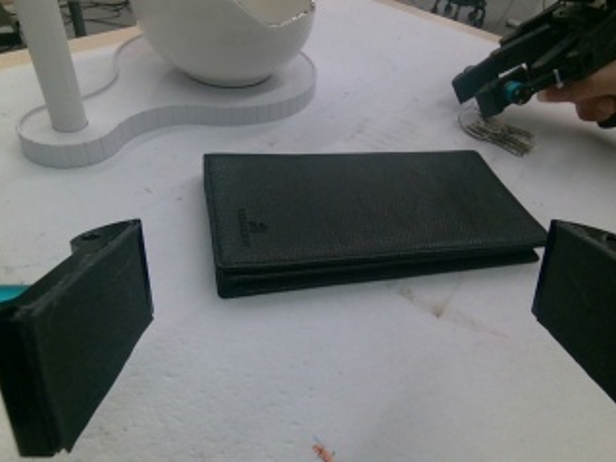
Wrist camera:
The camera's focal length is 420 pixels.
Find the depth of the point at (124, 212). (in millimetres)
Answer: 229 millimeters
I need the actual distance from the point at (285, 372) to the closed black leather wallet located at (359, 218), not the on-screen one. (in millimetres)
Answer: 90 millimeters
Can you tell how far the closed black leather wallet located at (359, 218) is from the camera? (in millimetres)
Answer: 224 millimeters
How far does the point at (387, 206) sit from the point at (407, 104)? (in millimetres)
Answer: 181 millimeters
